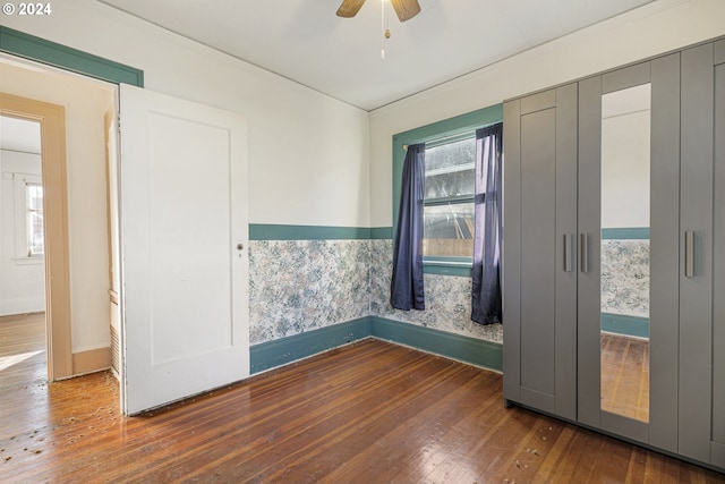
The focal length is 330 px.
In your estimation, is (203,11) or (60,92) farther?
(60,92)

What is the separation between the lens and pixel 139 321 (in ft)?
7.37

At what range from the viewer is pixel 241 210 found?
2.76m

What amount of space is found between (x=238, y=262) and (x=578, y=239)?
250 centimetres

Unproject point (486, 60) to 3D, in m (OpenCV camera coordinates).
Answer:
(1.08, -1.58, 2.83)

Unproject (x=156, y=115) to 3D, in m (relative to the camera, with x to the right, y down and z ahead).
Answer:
(-1.46, -0.90, 2.31)

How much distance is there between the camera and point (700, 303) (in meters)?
1.67

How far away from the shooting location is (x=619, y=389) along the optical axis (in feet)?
6.27

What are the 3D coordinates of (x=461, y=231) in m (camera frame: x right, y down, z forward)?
(1.00, -0.10, 3.29)

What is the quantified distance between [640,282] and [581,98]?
115 centimetres

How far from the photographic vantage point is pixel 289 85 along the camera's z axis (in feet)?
10.4

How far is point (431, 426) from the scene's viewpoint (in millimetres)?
2109

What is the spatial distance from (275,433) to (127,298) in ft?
4.39

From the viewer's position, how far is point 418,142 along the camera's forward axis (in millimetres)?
3500

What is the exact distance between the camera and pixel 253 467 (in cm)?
173

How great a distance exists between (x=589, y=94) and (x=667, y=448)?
2033mm

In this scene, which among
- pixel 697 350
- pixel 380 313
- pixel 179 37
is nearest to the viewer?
pixel 697 350

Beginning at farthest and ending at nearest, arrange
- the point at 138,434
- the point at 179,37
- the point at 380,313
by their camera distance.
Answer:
the point at 380,313 → the point at 179,37 → the point at 138,434

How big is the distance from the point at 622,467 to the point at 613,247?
1.18m

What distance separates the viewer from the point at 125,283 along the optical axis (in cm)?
220

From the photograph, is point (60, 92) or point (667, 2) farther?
point (60, 92)

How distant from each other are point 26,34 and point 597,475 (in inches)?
156

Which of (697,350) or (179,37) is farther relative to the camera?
(179,37)
